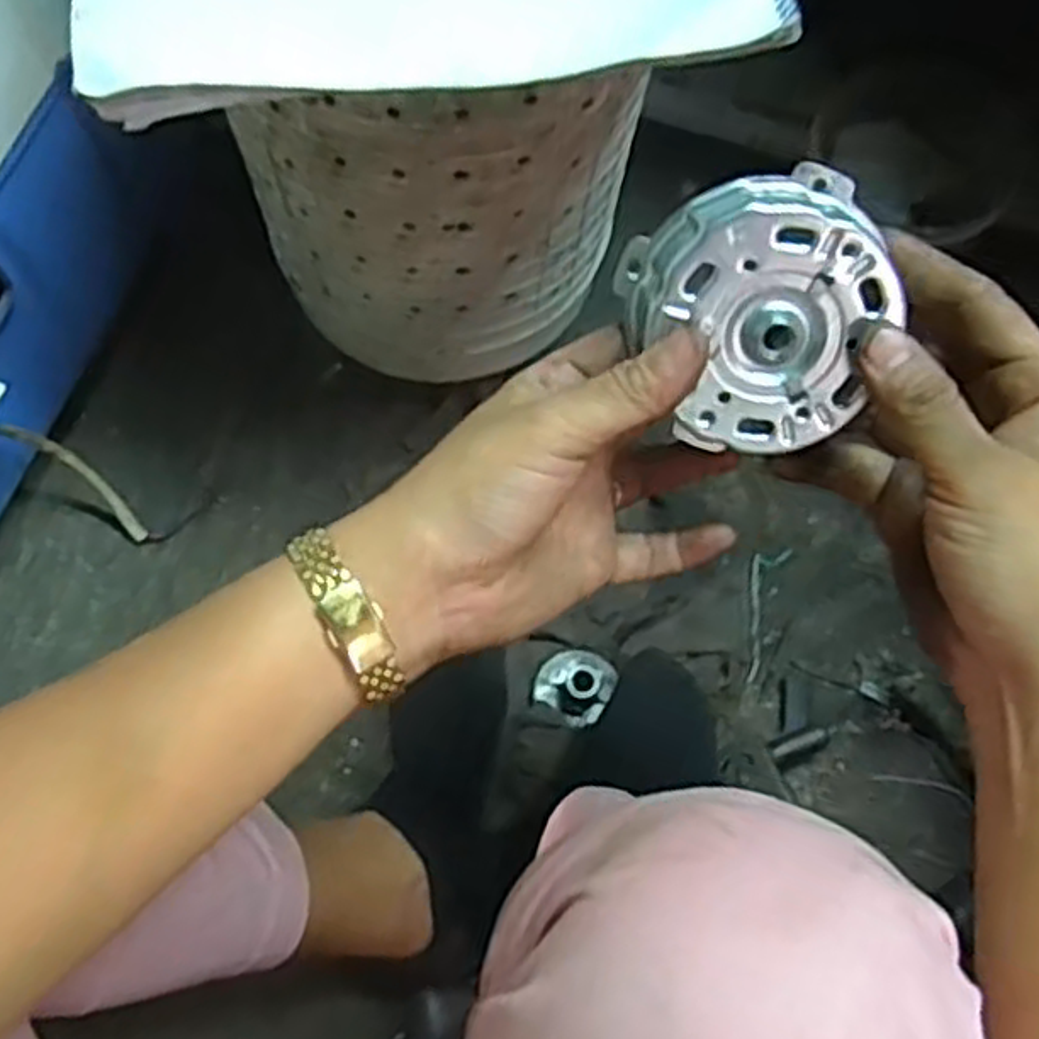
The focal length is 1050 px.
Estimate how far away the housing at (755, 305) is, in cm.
32.9
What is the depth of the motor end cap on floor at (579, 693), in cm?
70.4
